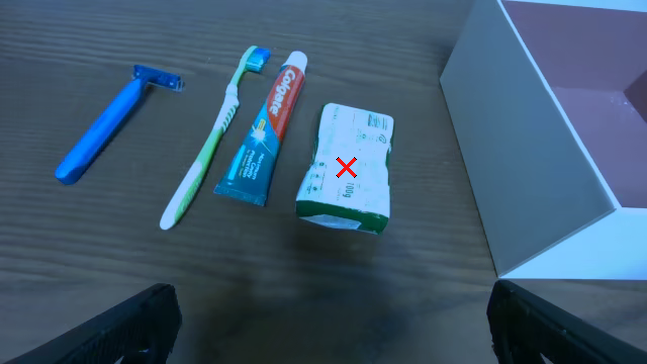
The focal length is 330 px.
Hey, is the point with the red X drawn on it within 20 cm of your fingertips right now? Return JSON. {"answer": true}
